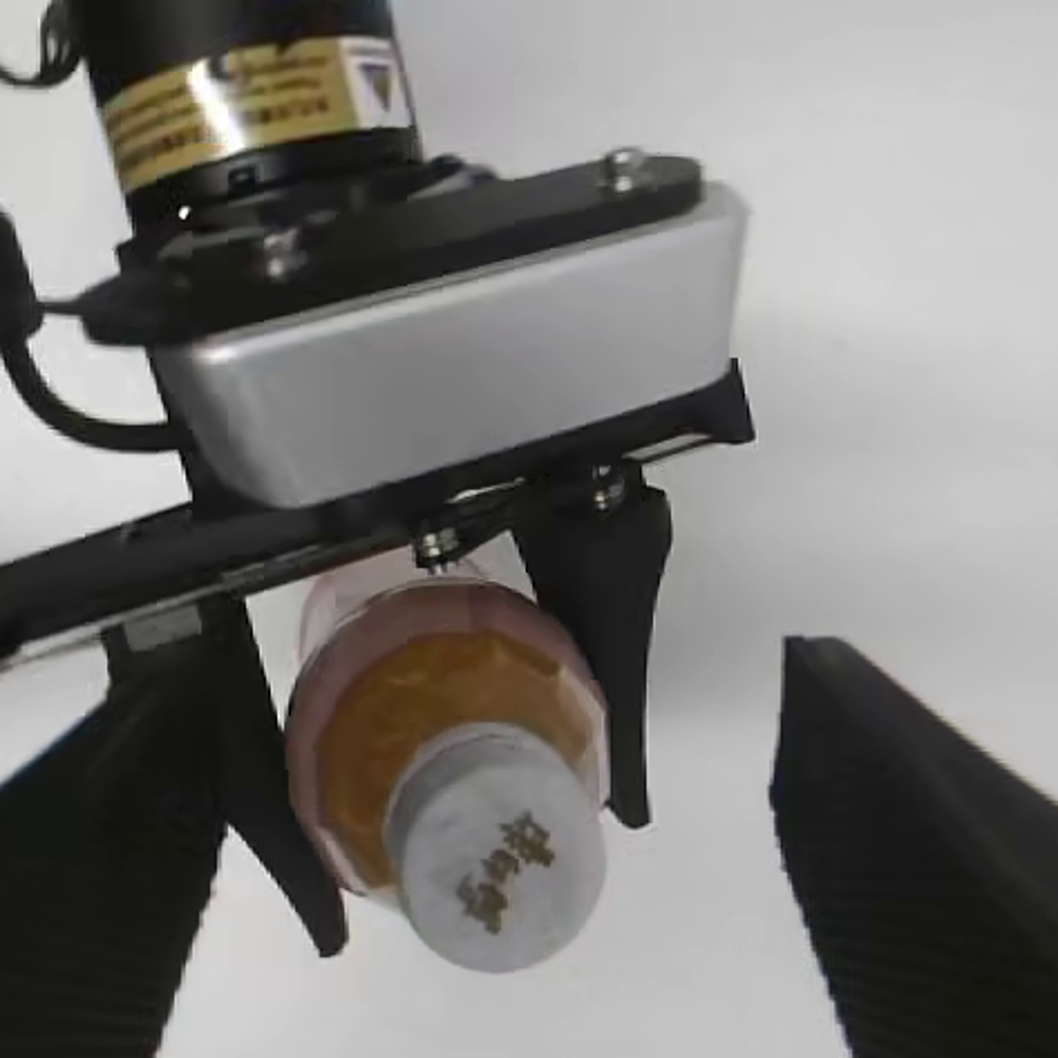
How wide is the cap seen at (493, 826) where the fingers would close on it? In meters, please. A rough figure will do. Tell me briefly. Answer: The width across the cap seen at (493, 826) works out to 0.03 meters.
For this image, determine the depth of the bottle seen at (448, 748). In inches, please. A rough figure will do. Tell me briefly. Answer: The z-distance from the camera to the bottle seen at (448, 748) is 6 inches.
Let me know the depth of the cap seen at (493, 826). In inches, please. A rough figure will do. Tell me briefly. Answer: The cap seen at (493, 826) appears at a camera distance of 6 inches.
